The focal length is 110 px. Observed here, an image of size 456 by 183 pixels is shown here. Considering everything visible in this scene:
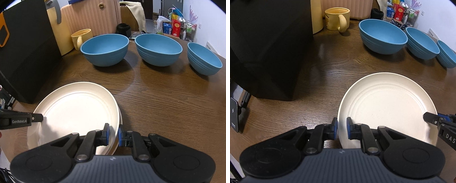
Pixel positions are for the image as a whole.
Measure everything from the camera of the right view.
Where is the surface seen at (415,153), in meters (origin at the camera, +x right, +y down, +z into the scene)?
(0.046, 0.038, 0.047)

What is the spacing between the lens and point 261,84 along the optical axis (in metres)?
0.152

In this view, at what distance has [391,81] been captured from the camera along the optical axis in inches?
7.80

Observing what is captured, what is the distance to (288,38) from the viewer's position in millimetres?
170

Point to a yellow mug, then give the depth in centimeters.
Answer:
(337, 18), 29.6 centimeters

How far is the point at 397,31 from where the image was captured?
26.4cm

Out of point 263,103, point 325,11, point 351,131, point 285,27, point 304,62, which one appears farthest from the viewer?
point 325,11

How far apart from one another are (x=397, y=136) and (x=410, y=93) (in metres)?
0.152

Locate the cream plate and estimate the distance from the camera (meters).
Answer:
[386,111], 0.184 meters

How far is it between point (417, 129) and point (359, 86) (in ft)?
0.491

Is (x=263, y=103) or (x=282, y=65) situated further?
(x=263, y=103)

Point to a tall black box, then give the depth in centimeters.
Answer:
(265, 46), 11.4 centimeters

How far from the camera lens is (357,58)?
0.913ft

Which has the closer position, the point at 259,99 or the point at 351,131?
the point at 351,131

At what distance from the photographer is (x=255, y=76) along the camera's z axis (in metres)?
0.129

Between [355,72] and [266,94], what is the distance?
217 millimetres

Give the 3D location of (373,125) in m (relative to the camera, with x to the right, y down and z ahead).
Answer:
(0.053, 0.055, 0.172)

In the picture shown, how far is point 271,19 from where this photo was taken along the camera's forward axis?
0.103 metres

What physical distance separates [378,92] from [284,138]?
172 millimetres

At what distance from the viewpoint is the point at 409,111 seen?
18.0 centimetres
